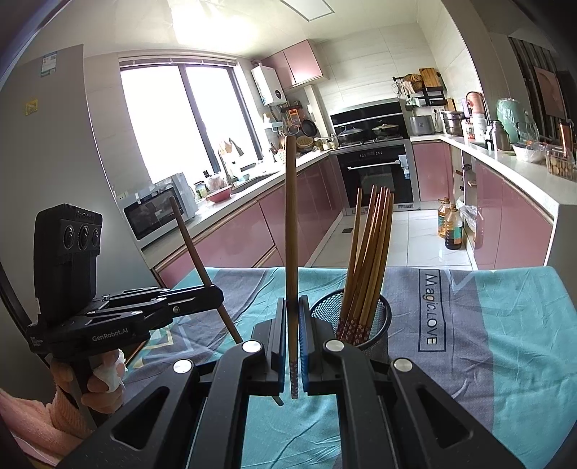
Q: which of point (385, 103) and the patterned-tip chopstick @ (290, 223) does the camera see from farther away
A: Of the pair point (385, 103) and the patterned-tip chopstick @ (290, 223), the one farther out is point (385, 103).
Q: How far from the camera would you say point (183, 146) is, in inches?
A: Relative to the camera, point (183, 146) sits at a depth of 59.7 in.
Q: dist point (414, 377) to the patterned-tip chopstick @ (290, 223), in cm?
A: The direct distance between point (414, 377) and the patterned-tip chopstick @ (290, 223) works out to 8.6 cm.
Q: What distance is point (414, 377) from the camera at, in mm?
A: In this image, the depth of point (414, 377) is roughly 57 mm.
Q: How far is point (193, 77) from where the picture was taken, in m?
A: Point (193, 77) appears at a camera distance of 1.487 m.
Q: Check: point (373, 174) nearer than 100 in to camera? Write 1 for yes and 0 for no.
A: 1
